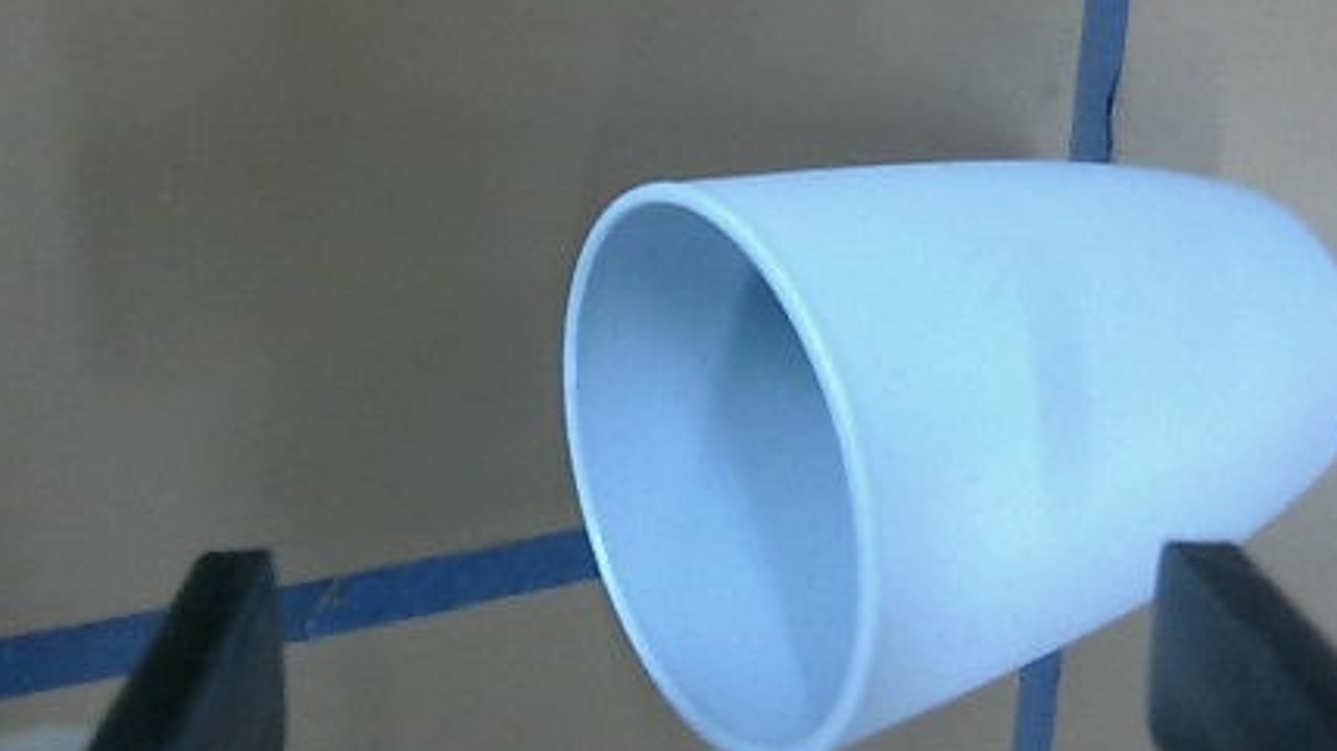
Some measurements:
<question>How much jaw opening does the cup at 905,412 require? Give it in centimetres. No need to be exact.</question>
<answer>approx. 7 centimetres</answer>
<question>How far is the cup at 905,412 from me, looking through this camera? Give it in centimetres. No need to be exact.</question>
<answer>approx. 17 centimetres</answer>
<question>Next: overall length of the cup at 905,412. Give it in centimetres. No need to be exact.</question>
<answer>approx. 12 centimetres</answer>
